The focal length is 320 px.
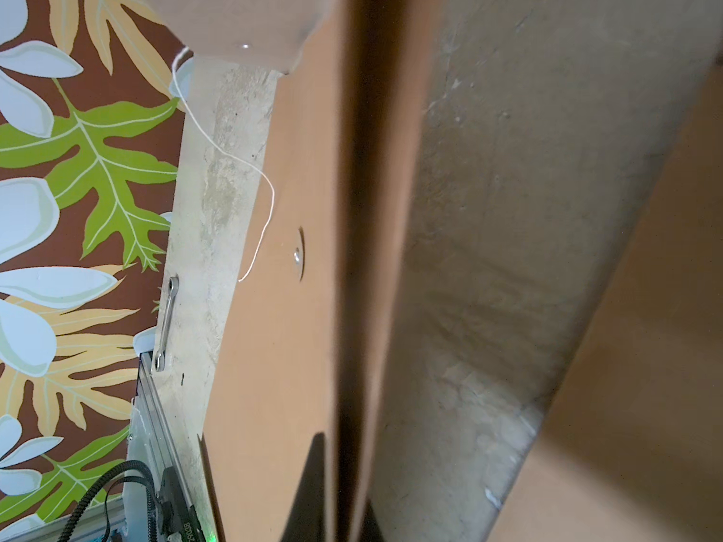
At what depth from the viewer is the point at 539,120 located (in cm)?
11.6

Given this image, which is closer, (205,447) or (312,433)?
(312,433)

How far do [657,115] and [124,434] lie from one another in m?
0.744

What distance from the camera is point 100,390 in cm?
48.5

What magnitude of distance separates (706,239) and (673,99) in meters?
0.036

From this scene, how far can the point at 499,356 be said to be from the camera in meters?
0.124

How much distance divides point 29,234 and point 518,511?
21.27 inches

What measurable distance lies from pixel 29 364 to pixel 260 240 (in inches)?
17.48

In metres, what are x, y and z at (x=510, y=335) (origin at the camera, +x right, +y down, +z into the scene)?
(0.053, 0.021, 0.122)

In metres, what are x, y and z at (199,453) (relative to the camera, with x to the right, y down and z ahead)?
(-0.172, 0.180, 0.325)

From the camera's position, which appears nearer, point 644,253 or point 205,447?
point 644,253

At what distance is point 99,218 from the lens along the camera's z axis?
1.332 ft

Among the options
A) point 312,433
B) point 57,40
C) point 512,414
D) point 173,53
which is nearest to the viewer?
point 512,414

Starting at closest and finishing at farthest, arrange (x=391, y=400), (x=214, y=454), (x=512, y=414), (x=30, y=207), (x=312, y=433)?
(x=512, y=414) → (x=391, y=400) → (x=312, y=433) → (x=214, y=454) → (x=30, y=207)

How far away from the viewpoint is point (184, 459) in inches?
14.10

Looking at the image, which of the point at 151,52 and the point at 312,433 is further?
the point at 151,52

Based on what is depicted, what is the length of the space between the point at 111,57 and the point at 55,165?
14.1 centimetres

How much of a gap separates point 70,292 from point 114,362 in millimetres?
134

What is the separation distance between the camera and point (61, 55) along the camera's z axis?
0.327m

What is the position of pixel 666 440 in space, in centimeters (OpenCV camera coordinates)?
(7.9, 4.1, 9.4)

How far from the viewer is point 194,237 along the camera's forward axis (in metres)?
0.350

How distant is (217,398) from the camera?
0.295 metres

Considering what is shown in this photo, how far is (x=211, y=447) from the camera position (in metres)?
0.301
